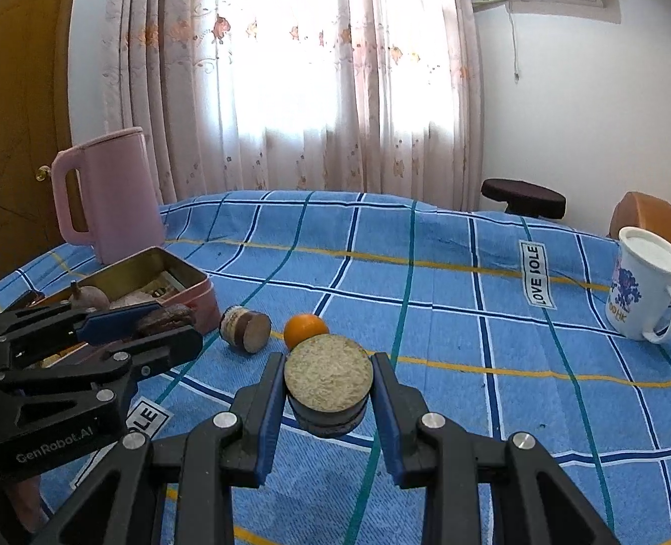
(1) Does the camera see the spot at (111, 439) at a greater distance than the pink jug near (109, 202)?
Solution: No.
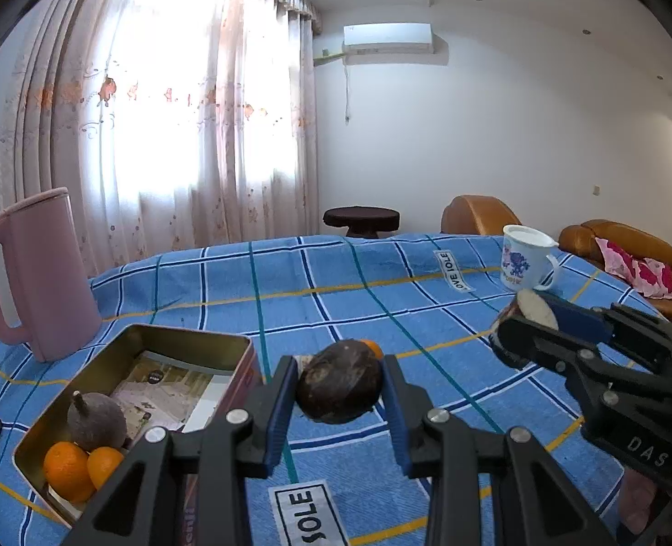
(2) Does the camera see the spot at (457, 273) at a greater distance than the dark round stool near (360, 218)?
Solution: No.
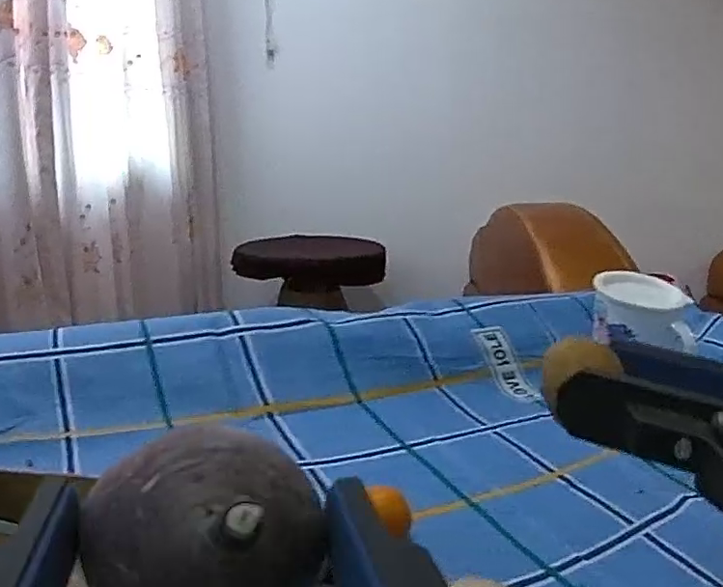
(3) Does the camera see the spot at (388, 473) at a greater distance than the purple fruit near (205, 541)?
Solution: Yes.
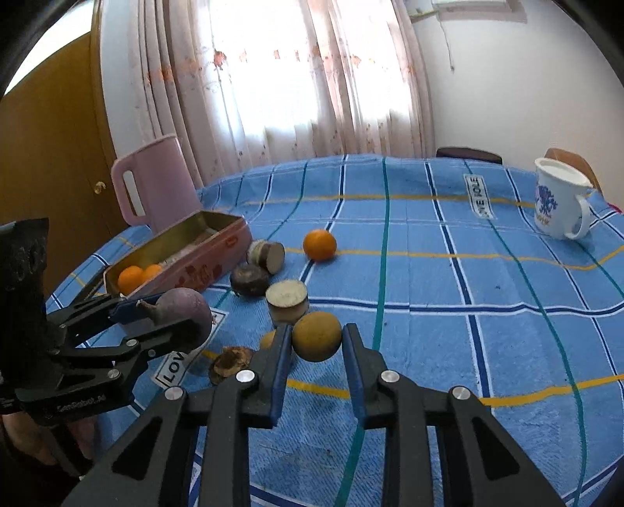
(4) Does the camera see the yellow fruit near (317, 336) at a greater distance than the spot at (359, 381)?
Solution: Yes.
